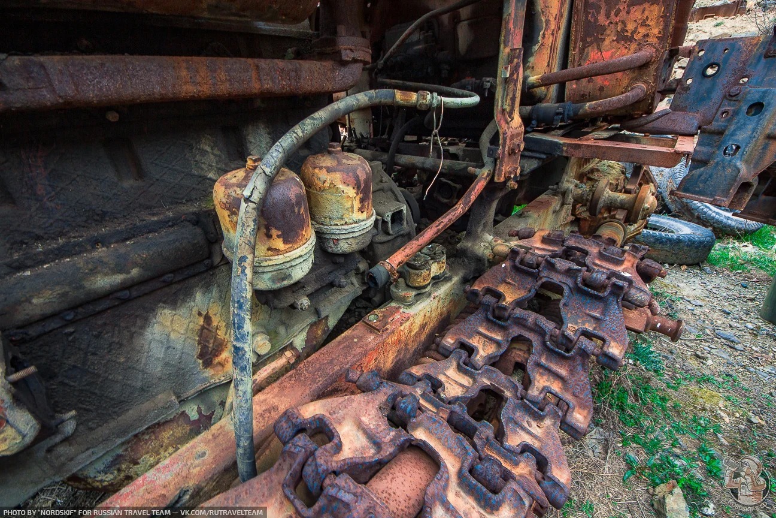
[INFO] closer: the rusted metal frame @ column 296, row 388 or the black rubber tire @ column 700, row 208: rusted metal frame
